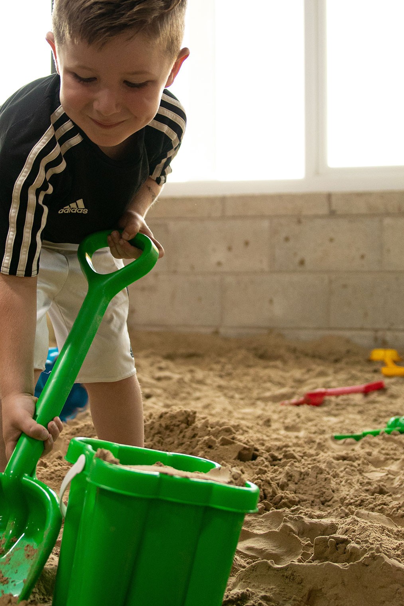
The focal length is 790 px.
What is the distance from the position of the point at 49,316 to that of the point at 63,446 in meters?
0.44

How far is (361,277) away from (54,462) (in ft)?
8.83

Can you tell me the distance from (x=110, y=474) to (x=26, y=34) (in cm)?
447

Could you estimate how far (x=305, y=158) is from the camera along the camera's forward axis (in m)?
4.40

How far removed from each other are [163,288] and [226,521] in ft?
11.7

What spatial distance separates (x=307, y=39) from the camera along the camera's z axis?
14.2ft

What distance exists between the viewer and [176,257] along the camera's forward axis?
4.58 m

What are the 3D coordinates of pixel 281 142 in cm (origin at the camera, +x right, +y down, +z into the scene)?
(46, -92, 450)

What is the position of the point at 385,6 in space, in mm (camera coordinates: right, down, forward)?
(996, -1610, 4238)

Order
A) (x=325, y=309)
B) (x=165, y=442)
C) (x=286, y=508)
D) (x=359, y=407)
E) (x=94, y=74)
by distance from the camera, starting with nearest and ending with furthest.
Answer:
(x=94, y=74) < (x=286, y=508) < (x=165, y=442) < (x=359, y=407) < (x=325, y=309)

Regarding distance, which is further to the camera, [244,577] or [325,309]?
[325,309]

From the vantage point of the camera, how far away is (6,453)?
155 centimetres

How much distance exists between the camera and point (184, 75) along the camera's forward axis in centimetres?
466

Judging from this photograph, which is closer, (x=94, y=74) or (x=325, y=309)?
(x=94, y=74)

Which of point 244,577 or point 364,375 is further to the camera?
point 364,375

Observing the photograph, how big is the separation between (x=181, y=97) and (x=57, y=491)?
3.33 metres

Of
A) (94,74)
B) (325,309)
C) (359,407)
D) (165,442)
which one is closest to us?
(94,74)

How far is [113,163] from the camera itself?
1.48 metres

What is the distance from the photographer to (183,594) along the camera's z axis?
1096 mm

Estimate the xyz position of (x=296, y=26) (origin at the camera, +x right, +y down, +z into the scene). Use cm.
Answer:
(54, -157, 443)

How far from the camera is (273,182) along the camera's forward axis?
4462mm

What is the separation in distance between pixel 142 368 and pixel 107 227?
2093 mm

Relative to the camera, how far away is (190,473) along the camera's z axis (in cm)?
112
